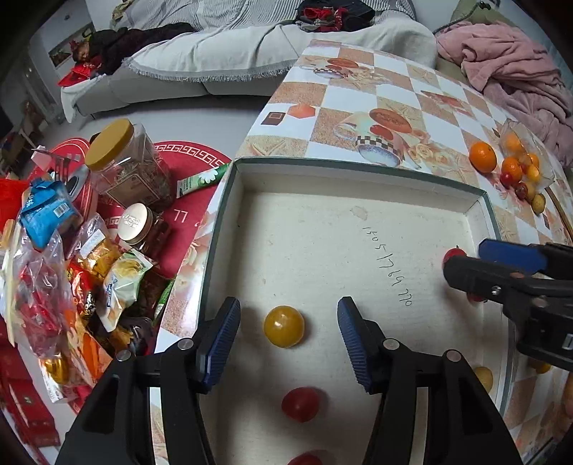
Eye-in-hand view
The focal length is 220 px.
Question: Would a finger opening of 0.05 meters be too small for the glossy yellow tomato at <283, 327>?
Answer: no

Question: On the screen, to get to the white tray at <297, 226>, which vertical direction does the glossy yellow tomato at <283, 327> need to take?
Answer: up

